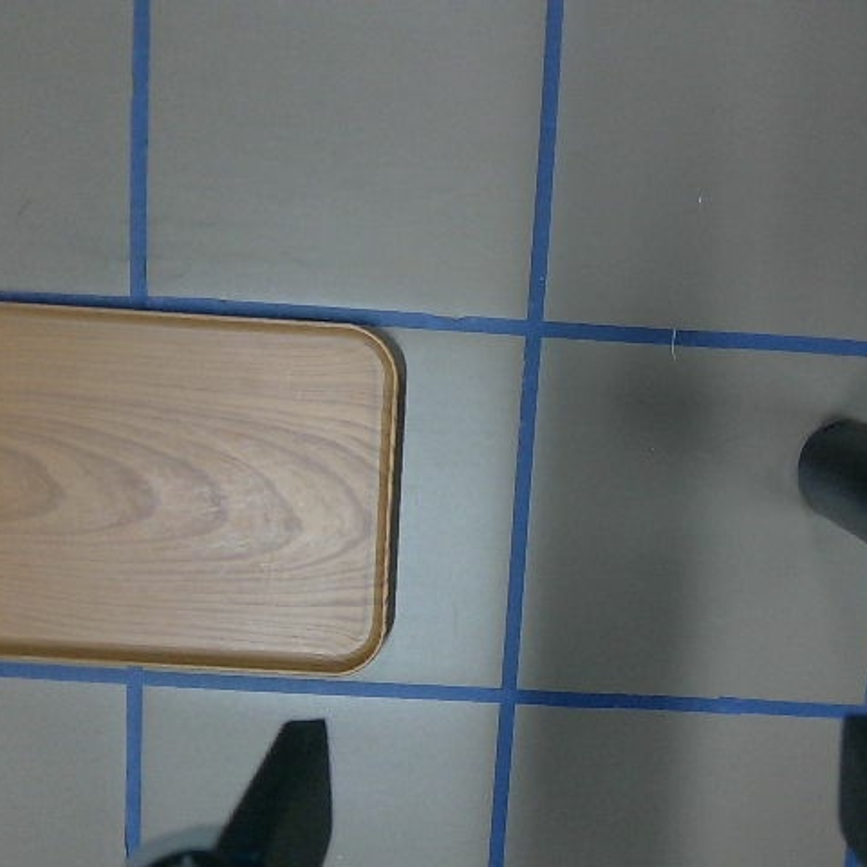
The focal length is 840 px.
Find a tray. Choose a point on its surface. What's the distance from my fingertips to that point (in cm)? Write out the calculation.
Where the fingertips would meet: pixel (578, 736), depth ≈ 16.0 cm
Tray: pixel (167, 486), depth ≈ 52.2 cm
Forward = object depth − fingertip depth = 52.2 − 16.0 = 36.2 cm
Right of the fingertips ≈ -23.1 cm
Down from the fingertips ≈ -2.4 cm
Straight-line distance = √(forward² + right² + down²) = √(36.2² + (-23.1)² + (-2.4)²) = 43.0 cm
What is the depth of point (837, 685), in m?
0.553
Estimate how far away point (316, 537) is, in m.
0.528
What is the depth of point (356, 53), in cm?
49.5
